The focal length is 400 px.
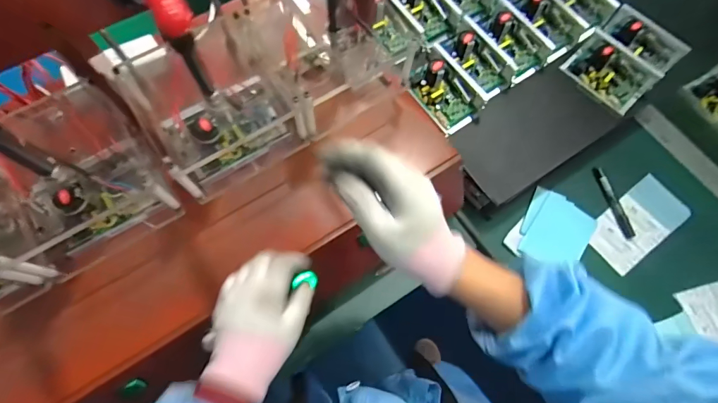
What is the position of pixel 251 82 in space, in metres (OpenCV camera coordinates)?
(-0.134, -0.148, 0.497)

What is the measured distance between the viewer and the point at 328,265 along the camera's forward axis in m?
0.59

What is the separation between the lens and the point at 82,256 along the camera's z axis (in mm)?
459

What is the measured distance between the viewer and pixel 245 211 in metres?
0.50

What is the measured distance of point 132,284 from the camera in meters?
0.45

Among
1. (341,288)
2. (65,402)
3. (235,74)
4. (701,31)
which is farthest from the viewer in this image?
(701,31)

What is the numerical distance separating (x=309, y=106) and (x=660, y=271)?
0.62 metres

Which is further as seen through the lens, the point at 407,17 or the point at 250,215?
the point at 407,17

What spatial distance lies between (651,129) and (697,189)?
0.14 m

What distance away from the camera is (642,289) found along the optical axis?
63.0 cm

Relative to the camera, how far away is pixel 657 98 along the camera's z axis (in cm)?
99.6

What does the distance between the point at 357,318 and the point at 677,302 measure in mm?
497

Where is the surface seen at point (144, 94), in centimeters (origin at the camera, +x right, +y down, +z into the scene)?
(-25.8, -12.9, 48.2)

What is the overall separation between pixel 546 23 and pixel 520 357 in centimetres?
60.5

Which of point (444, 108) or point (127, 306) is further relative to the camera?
point (444, 108)

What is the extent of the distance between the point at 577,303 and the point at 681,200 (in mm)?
522

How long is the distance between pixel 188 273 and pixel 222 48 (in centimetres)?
28.5

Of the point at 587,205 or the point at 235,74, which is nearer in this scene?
the point at 235,74

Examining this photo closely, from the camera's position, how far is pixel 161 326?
45.4cm

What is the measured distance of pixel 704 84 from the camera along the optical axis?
28.85 inches

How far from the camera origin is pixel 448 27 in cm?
68.6

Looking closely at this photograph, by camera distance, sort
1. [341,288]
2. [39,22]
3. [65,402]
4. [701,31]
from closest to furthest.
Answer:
[39,22], [65,402], [341,288], [701,31]

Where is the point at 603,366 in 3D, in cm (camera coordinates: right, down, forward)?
(17.9, 12.1, 29.1)
